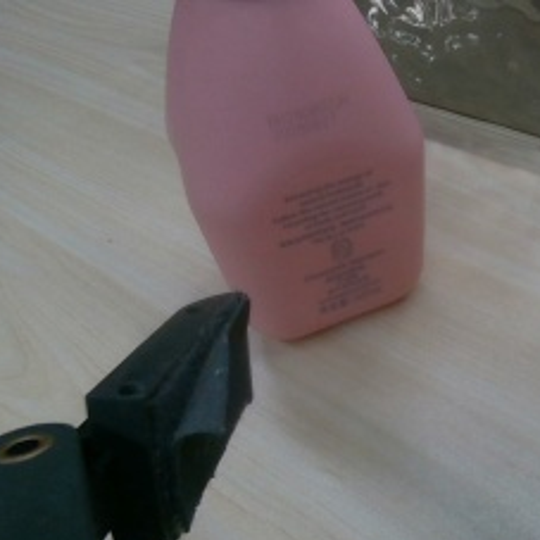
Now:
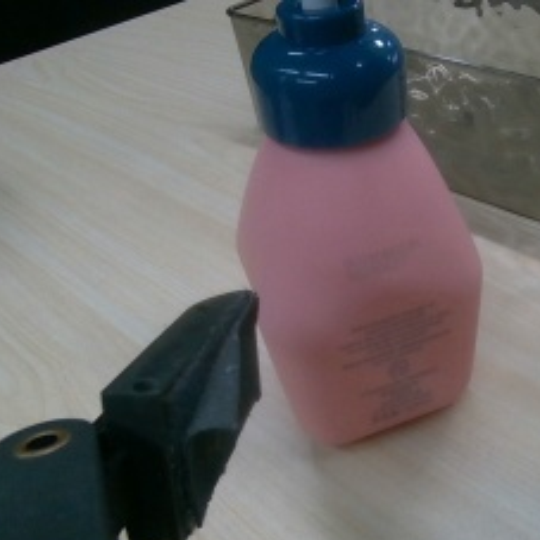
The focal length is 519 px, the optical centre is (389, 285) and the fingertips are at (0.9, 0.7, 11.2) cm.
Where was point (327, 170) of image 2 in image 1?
[244, 14]
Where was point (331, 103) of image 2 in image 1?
out of view
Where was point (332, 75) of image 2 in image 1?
out of view
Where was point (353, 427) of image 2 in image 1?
[300, 318]
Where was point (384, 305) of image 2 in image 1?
[317, 171]
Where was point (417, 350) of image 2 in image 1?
[359, 228]
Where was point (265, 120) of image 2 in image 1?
out of view
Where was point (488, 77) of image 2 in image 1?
out of view
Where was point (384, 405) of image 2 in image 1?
[331, 293]
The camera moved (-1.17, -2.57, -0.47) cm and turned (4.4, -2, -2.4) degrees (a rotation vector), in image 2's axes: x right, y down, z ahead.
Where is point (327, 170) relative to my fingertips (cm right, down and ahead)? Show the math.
Same point in image 1: (244, 14)
Lens distortion: small
With the camera's turn undone = (244, 14) rotated by (-4.4, 2, 2.4) degrees = (278, 60)
Shift in y = 60 − 170 = -110 px
Pixels from centre = 60 − 285 = -225 px
Depth = (focal length × move down − pixels from centre × move ahead) ÷ shift = (519 × (-2.57) − (-225) × (-0.47)) ÷ (-110) = (-1333.83 − 105.75) ÷ (-110) = -1439.58 ÷ (-110) = 13.1 cm
Right of the camera = (x − centre x) × depth ÷ focal length = (327 − 389) × 13.1 ÷ 519 = -1.6 cm
Down from the camera = (y − centre y) × depth ÷ focal length = (170 − 285) × 13.1 ÷ 519 = -2.9 cm
Offset = (right, down, depth) − fingertips = (-1.6, -2.9, 13.1) − (0.9, 0.7, 11.2) = (-2.5, -3.6, 1.9) cm
Between the fingers? no
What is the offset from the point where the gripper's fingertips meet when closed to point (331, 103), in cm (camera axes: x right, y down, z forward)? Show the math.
Same point in image 1: out of view, so can't triangulate
Depth ≈ 11.8 cm
Right of the camera = (x − centre x) × depth ÷ focal length = (331 − 389) × 11.8 ÷ 519 = -1.3 cm
Down from the camera = (y − centre y) × depth ÷ focal length = (103 − 285) × 11.8 ÷ 519 = -4.1 cm
Offset = (right, down, depth) − fingertips = (-1.3, -4.1, 11.8) − (0.9, 0.7, 11.2) = (-2.2, -4.8, 0.6) cm
Between the fingers? no
